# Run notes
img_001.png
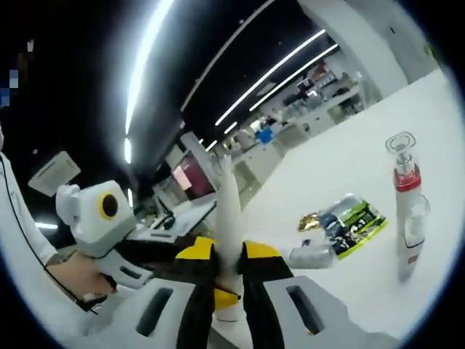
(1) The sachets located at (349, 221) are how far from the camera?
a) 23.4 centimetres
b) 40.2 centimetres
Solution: a) 23.4 centimetres
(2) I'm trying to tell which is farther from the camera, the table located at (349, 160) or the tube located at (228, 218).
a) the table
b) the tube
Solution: a) the table
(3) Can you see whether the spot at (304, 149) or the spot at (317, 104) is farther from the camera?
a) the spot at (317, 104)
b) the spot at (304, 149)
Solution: a) the spot at (317, 104)
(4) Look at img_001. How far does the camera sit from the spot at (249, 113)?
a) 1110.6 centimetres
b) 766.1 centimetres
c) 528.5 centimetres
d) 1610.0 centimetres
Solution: c) 528.5 centimetres
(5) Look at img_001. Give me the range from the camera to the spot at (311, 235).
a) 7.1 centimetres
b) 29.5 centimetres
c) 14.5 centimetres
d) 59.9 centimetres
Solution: b) 29.5 centimetres
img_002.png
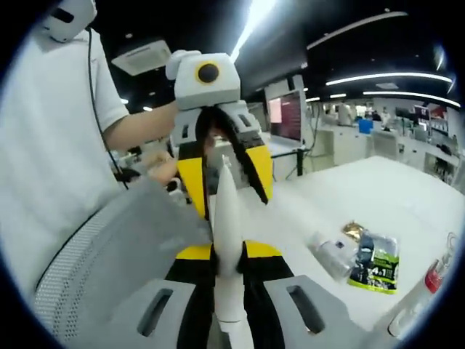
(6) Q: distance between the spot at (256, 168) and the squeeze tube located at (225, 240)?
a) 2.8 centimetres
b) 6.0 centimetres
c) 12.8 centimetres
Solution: b) 6.0 centimetres
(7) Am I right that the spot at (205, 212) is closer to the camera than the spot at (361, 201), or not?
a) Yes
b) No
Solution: a) Yes
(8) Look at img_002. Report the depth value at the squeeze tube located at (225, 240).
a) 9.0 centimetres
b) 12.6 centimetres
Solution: a) 9.0 centimetres
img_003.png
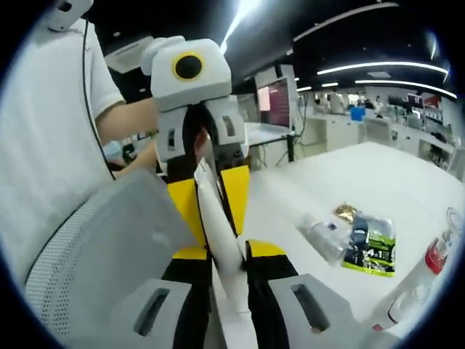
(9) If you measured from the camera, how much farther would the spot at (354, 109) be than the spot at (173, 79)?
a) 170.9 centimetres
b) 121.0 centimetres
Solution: a) 170.9 centimetres
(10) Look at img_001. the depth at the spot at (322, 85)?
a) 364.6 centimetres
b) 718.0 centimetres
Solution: a) 364.6 centimetres
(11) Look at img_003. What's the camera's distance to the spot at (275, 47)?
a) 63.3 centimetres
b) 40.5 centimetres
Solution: b) 40.5 centimetres
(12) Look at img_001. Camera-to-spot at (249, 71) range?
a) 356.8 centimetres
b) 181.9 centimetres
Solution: a) 356.8 centimetres
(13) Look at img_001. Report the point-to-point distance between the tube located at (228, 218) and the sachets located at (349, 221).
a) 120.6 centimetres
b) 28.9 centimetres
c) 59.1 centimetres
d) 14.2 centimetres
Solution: b) 28.9 centimetres
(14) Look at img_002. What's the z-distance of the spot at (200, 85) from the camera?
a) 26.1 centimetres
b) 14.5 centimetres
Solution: b) 14.5 centimetres
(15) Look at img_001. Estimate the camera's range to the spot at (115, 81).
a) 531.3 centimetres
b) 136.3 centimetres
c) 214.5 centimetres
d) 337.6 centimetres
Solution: b) 136.3 centimetres
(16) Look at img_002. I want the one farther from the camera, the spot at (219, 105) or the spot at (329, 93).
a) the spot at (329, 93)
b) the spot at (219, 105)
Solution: a) the spot at (329, 93)
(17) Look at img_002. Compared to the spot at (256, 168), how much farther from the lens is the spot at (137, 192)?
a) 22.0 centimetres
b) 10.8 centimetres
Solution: b) 10.8 centimetres
